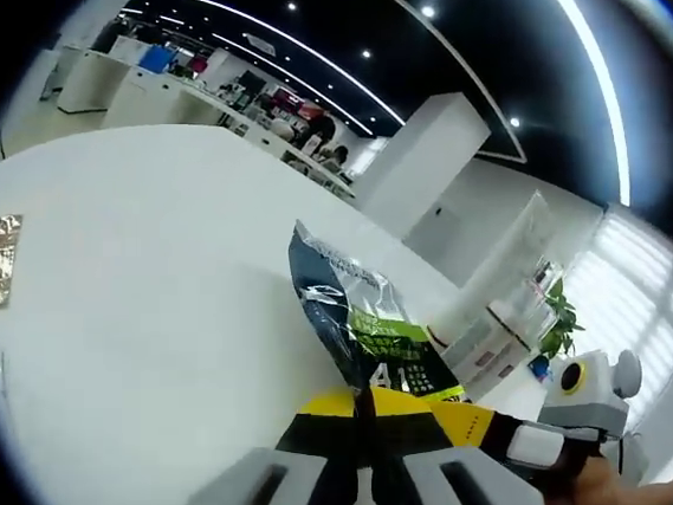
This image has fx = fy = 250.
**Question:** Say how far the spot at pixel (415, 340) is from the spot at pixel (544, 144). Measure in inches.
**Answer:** ~121.7 inches

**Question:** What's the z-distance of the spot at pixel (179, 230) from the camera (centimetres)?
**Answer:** ~13.9 centimetres

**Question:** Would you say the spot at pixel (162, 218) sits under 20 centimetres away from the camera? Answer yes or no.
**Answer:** yes

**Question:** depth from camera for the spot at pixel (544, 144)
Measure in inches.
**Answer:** ~73.2 inches

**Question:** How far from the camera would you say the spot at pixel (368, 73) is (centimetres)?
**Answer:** ~338.9 centimetres

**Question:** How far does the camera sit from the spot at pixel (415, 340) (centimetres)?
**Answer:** ~13.9 centimetres

